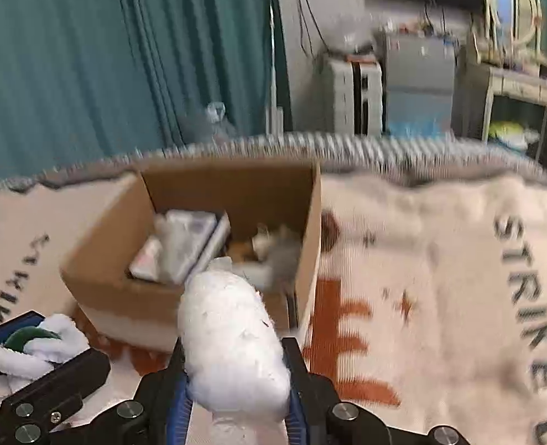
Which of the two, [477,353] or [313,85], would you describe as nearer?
[477,353]

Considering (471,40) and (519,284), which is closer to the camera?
(519,284)

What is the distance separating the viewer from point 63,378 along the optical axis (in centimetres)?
10.2

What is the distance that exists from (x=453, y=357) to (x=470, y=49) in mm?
2066

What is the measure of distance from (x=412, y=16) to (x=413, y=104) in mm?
625

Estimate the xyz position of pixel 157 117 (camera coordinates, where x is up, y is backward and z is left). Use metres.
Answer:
(0.746, -2.194, 0.784)

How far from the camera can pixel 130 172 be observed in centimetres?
58.6

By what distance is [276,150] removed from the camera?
0.59 m

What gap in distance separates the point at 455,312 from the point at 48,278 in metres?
0.53

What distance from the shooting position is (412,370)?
10.98 inches

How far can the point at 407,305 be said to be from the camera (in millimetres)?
336

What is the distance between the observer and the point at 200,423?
9.69 inches

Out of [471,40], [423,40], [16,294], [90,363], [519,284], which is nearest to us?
[90,363]

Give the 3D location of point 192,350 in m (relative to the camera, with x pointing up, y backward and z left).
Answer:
(-0.036, -0.091, 0.023)

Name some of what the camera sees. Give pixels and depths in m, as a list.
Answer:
- rolled white sock [232, 345]: 0.089 m
- cream blanket [486, 329]: 0.285 m
- open cardboard box [105, 268]: 0.329 m

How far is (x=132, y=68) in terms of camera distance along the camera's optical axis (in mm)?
1843

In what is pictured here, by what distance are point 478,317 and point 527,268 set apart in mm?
98

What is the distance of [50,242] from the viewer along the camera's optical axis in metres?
0.47
